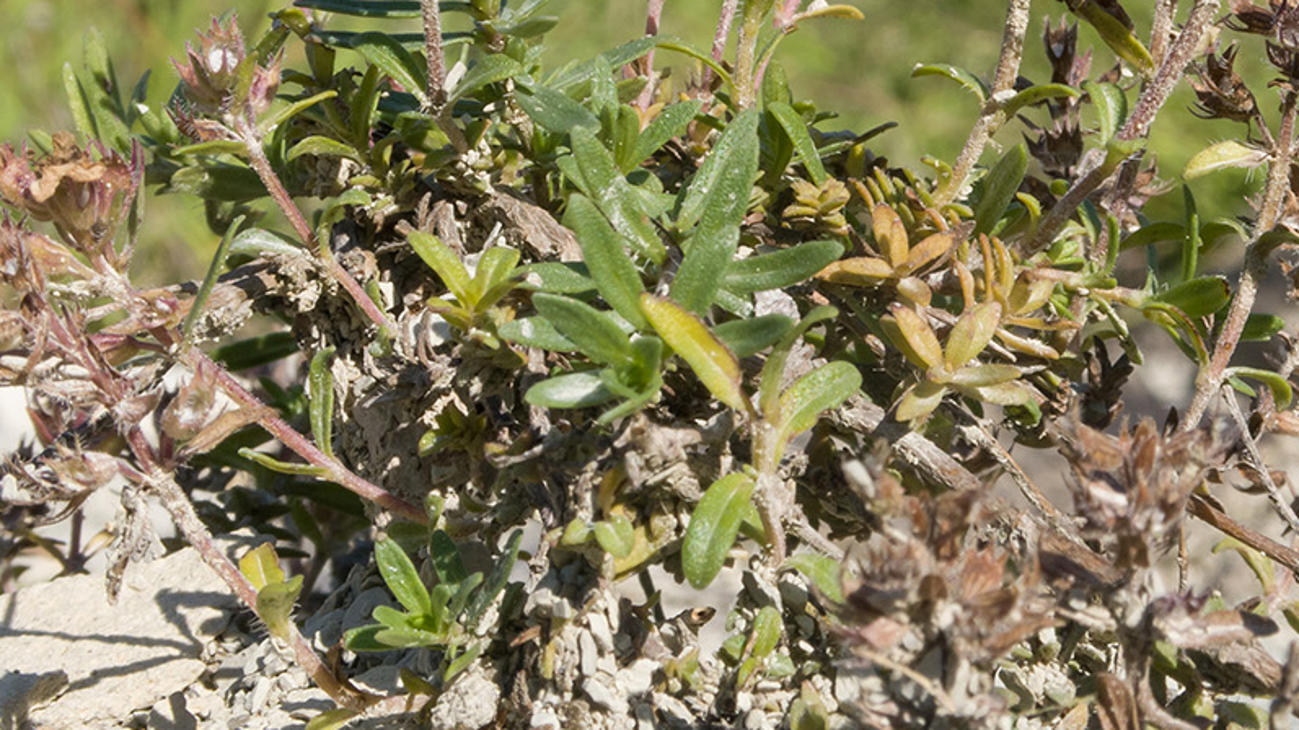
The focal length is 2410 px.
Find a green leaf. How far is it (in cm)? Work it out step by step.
Position in the image: (716, 212)
Edges: (688, 310), (748, 108)
Apparent span = √((748 − 688)² + (310 − 108)²) = 211 px
Physical span ≈ 1.9 cm
Depth = focal length × physical span ÷ apparent span = 2410 × 1.9 ÷ 211 = 21.7 cm
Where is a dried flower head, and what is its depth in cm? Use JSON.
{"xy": [57, 186], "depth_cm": 21.2}
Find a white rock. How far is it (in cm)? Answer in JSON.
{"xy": [52, 662], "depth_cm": 24.7}
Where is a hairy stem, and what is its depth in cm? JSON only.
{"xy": [1012, 44], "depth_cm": 22.6}
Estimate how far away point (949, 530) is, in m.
0.196
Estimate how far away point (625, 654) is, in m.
0.229
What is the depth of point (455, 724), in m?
0.221
